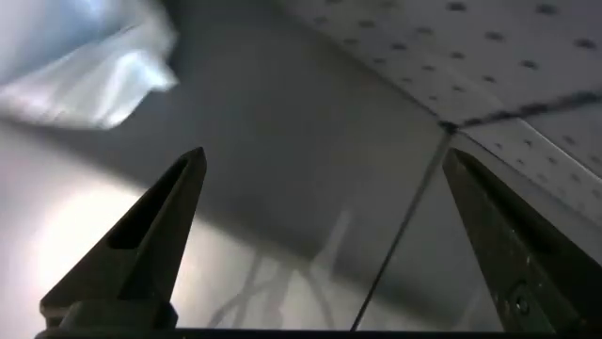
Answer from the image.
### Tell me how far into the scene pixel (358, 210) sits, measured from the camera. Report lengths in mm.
230

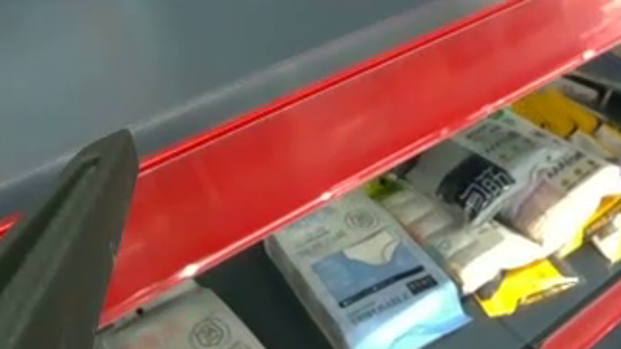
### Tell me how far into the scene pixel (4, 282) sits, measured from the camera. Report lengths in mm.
94

